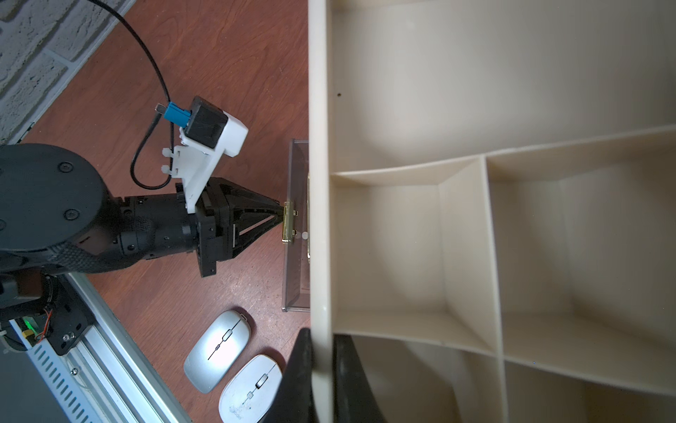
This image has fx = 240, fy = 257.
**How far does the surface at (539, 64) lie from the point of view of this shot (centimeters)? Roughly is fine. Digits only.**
11

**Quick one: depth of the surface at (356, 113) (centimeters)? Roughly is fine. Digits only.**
11

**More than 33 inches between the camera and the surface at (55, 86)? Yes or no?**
no

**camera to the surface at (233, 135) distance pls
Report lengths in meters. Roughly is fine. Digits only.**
0.20

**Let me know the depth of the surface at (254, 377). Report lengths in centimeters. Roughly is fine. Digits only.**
32

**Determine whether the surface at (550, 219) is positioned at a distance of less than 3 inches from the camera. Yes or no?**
no

